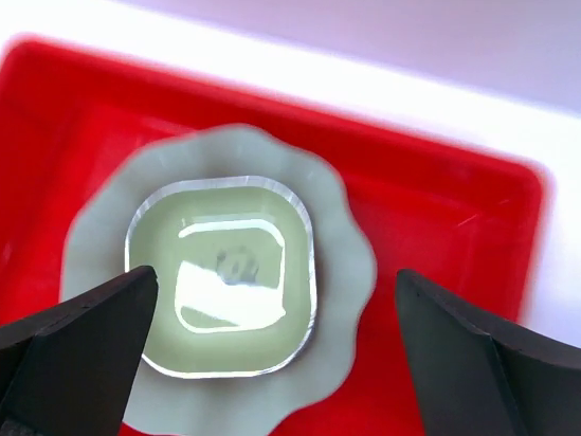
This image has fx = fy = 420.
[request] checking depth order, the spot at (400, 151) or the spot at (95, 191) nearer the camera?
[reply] That's the spot at (400, 151).
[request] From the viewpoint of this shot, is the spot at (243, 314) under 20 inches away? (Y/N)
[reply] Y
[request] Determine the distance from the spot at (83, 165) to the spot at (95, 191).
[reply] It's about 1.2 inches.
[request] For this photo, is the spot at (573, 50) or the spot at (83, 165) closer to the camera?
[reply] The nearer one is the spot at (573, 50).
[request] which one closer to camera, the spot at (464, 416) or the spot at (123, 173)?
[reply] the spot at (464, 416)
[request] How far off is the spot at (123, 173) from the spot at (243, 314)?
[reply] Best guess: 5.6 inches.
